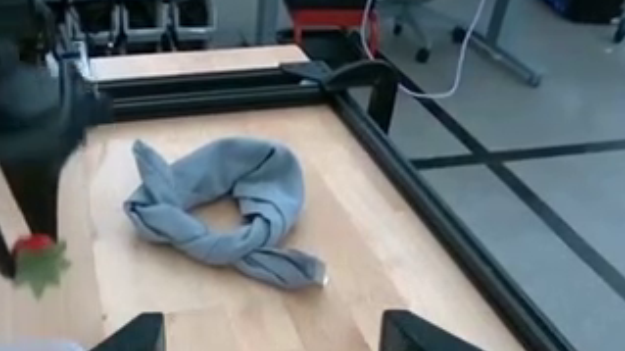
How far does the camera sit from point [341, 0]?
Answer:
About 2950 mm from the camera.
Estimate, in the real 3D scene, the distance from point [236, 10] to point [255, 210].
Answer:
About 2761 mm.
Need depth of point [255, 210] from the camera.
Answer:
The depth is 552 mm.
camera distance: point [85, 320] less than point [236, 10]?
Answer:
Yep.
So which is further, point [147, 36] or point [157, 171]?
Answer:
Point [147, 36] is the farther one.
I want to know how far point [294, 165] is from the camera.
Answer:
Maybe 588 mm.
